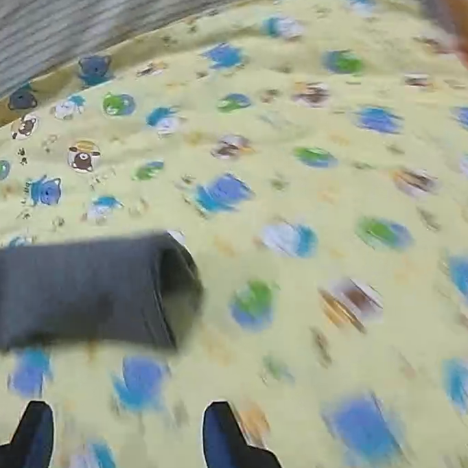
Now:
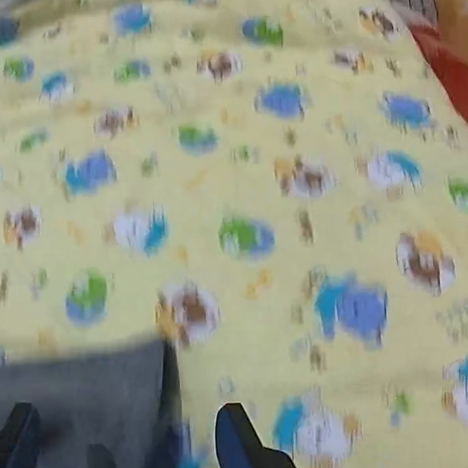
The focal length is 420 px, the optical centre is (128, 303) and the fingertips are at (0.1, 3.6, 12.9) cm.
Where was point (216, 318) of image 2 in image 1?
[379, 302]
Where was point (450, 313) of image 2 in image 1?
out of view
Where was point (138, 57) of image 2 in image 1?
[236, 89]
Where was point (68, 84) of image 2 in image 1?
[173, 117]
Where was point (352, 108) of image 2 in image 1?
[434, 122]
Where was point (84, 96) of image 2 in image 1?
[192, 126]
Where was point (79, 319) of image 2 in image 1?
[250, 325]
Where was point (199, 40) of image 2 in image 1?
[289, 72]
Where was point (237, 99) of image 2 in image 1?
[338, 121]
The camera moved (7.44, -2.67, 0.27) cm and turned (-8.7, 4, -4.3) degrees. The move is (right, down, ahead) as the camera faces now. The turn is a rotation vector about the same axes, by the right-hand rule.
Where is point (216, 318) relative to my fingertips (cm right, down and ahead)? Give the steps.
In image 1: (379, 302)
Lens distortion: too large to triangulate
Depth by eye ≈ 19.1 cm
Right of the camera = (x − centre x) × depth / focal length = (216 − 128) × 19.1 / 420 = 4.0 cm
Down from the camera = (y − centre y) × depth / focal length = (318 − 303) × 19.1 / 420 = 0.7 cm
From the fingertips = (right, down, depth) − fingertips = (4.0, 0.7, 19.1) − (0.1, 3.6, 12.9) = (3.9, -2.9, 6.2) cm
Between the fingers? no
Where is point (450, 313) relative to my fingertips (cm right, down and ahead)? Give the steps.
In image 1: out of view, so can't triangulate
Depth by eye ≈ 15.0 cm
Right of the camera ≈ 14.7 cm
Down from the camera ≈ 0.4 cm
From the fingertips = (right, down, depth) − fingertips = (14.7, 0.4, 15.0) − (0.1, 3.6, 12.9) = (14.6, -3.2, 2.1) cm
Between the fingers? no
